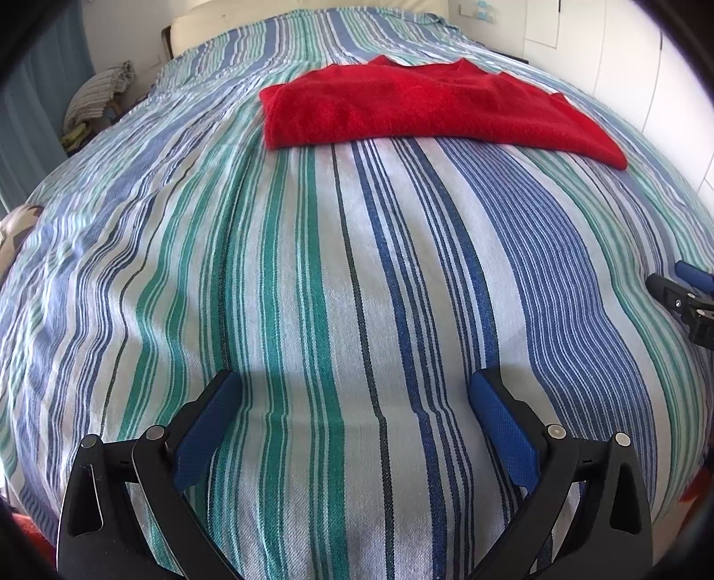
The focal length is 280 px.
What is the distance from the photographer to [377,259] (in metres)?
0.113

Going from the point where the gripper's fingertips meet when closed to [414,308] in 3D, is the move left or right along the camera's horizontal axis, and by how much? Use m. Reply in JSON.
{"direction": "right", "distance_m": 0.024}

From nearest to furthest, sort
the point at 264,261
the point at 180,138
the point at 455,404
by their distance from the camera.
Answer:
the point at 455,404 < the point at 264,261 < the point at 180,138

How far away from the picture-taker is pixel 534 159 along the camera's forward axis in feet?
0.529

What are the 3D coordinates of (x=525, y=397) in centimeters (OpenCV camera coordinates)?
(6.5, 3.8, 8.5)

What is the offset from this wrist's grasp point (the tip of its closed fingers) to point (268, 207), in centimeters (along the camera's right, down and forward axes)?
(-4.4, -8.2, 0.6)

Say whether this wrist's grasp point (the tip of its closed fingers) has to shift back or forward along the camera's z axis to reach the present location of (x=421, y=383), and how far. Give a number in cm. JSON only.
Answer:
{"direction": "back", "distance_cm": 3.7}

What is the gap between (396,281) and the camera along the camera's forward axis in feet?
0.355

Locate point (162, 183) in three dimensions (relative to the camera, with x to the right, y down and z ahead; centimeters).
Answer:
(-15.1, -9.0, 17.0)

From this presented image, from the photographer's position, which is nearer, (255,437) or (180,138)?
(255,437)

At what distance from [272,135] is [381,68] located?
15.2cm

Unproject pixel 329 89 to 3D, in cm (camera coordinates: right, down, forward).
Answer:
(-2.0, -17.8, 18.9)

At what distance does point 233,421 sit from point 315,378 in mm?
35

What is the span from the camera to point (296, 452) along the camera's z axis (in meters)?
0.080

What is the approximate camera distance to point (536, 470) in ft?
0.157

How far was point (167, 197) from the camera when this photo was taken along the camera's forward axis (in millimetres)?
154

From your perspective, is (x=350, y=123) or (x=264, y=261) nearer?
(x=264, y=261)

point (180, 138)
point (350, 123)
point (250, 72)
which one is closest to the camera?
point (350, 123)

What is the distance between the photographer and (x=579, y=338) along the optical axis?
0.092m

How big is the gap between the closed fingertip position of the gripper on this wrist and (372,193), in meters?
0.090

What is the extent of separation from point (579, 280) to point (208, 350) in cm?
17.2

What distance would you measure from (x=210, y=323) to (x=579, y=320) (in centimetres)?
16.3

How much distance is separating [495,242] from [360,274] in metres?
0.067

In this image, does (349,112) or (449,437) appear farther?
(349,112)

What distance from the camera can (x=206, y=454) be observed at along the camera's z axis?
66 millimetres

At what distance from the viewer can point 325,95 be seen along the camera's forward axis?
0.184m

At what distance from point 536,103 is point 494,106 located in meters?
0.095
